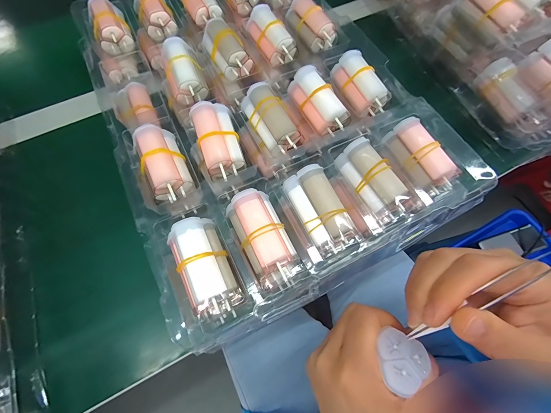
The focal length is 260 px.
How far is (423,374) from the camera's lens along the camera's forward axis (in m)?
0.16

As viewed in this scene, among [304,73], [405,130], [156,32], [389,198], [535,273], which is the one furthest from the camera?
[156,32]

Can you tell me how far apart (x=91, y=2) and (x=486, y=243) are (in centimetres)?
71.0

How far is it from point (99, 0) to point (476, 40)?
0.41 m

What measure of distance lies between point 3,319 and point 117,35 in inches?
11.56

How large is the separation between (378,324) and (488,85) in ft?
0.88

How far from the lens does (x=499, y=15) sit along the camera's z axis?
0.25 m

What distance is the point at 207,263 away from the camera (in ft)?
0.61

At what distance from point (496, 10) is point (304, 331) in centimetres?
42.4

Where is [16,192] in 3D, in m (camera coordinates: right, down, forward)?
(-0.272, -0.015, 0.275)

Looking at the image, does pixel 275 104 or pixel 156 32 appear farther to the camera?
pixel 156 32

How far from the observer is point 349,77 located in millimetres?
263

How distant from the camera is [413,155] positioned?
22.6 centimetres

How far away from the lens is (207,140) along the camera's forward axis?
0.724 ft

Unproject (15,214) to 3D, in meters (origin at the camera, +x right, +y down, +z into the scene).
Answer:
(-0.263, 0.008, 0.265)

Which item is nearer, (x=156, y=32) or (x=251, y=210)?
(x=251, y=210)

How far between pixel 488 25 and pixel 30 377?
1.688 ft

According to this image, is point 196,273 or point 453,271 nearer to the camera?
point 453,271

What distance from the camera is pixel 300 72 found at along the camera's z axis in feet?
0.83

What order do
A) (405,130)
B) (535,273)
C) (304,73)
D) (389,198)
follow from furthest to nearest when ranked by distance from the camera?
(304,73) > (405,130) > (389,198) > (535,273)

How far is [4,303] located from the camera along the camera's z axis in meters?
0.22

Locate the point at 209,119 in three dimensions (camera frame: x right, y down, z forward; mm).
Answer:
(-58, -76, 229)

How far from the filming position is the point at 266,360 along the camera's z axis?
0.33 meters
